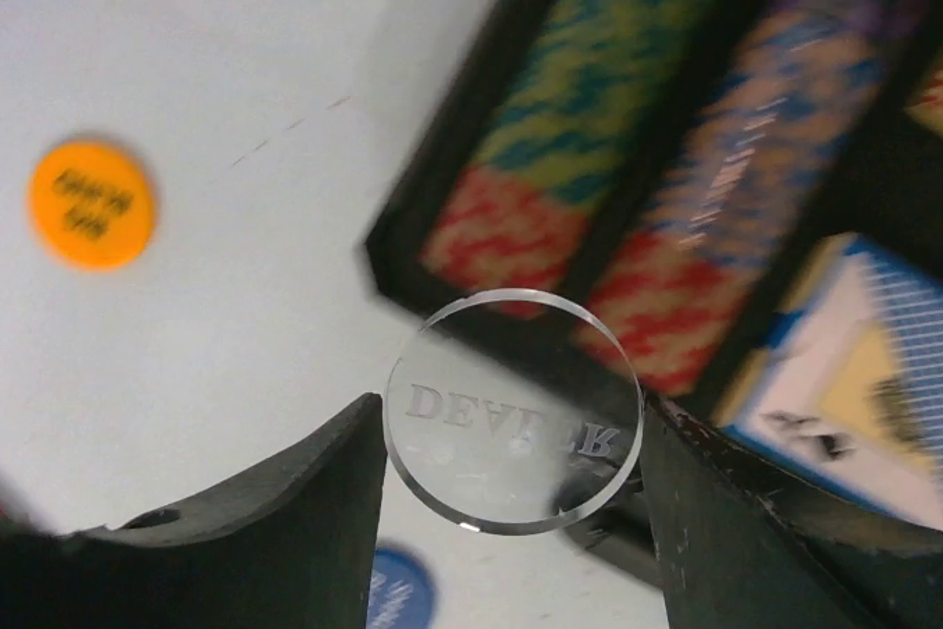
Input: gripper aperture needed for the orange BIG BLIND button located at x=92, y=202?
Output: 0.05 m
